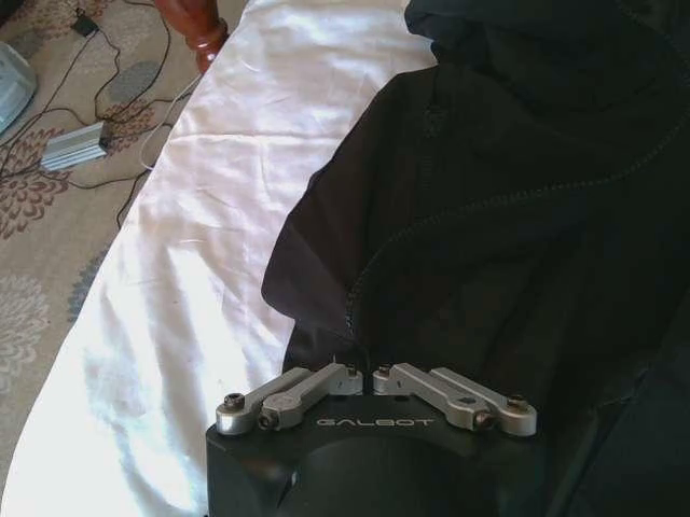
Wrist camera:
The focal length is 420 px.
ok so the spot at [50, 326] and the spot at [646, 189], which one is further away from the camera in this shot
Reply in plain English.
Of the two, the spot at [50, 326] and the spot at [646, 189], the farther is the spot at [50, 326].
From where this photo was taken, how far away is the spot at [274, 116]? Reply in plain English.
Along the camera's viewing axis, the spot at [274, 116] is 425 millimetres out.
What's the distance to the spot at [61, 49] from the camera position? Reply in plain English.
Along the camera's viewing axis, the spot at [61, 49] is 2071 millimetres out.
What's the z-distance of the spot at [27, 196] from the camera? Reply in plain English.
In camera coordinates, the spot at [27, 196] has a depth of 1567 millimetres.
